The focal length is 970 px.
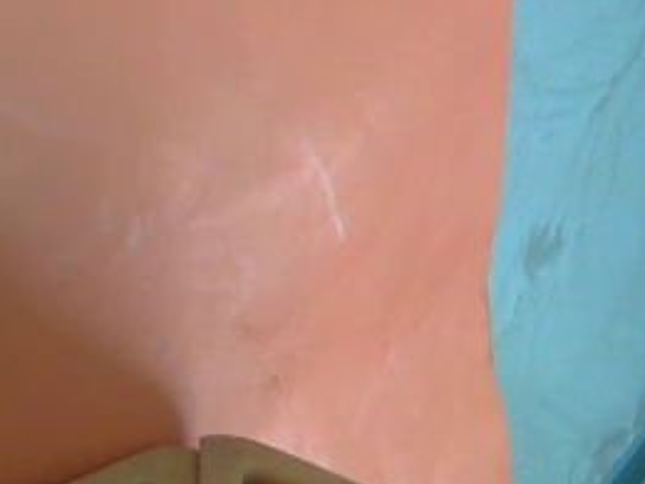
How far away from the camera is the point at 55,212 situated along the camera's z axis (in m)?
0.07

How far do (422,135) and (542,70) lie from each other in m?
0.18

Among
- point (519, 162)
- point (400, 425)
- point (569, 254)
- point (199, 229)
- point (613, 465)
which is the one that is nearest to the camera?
point (199, 229)

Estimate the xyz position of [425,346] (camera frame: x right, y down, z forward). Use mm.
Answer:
(12, 12, 119)

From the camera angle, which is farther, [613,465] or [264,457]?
[613,465]

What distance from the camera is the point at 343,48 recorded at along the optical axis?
0.09 meters

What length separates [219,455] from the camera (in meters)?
0.09

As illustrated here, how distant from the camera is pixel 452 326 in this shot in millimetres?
123

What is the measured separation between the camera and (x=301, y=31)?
0.09 metres

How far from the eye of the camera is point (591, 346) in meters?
0.35

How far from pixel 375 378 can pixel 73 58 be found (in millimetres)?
57

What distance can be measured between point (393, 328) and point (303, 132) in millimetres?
31

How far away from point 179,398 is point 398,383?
3.5 cm

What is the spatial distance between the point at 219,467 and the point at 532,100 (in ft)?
0.69

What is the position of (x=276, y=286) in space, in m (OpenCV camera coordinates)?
(-0.005, 0.004, 0.094)

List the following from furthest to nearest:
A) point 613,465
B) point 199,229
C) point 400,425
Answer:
point 613,465
point 400,425
point 199,229

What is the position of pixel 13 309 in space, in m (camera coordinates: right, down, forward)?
(-0.023, 0.005, 0.072)

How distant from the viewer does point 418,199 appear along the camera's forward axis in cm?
10.8

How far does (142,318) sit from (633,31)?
271 mm

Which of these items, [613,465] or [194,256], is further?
[613,465]

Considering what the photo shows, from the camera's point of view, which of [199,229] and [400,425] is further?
[400,425]

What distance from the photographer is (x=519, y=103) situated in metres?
0.27

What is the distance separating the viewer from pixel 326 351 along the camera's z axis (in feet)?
0.34
